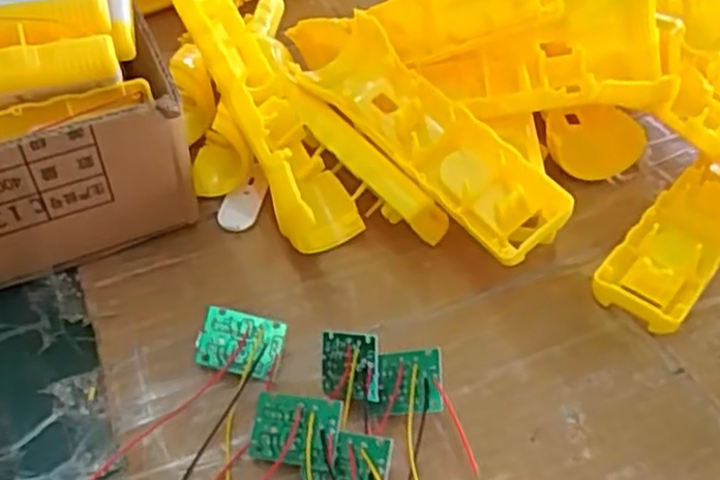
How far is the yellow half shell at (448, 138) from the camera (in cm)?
35.6
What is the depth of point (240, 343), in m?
0.310
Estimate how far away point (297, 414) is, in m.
0.280
